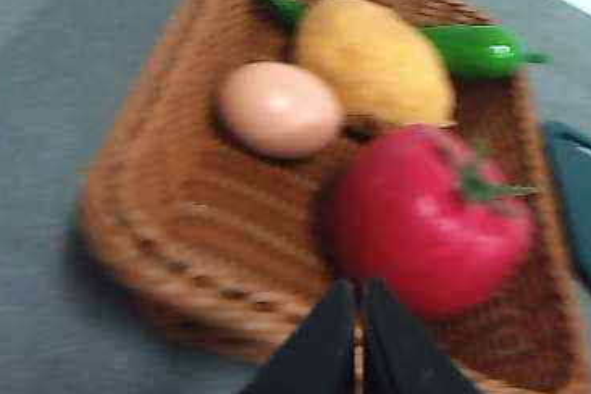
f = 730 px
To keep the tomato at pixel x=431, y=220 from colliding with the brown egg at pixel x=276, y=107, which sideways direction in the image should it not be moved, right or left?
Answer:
left
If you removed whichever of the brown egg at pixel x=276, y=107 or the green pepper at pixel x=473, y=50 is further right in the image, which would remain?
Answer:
the brown egg
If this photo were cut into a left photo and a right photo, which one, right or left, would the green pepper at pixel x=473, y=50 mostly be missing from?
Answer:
left
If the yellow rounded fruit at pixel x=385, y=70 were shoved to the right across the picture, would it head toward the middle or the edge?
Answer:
the edge
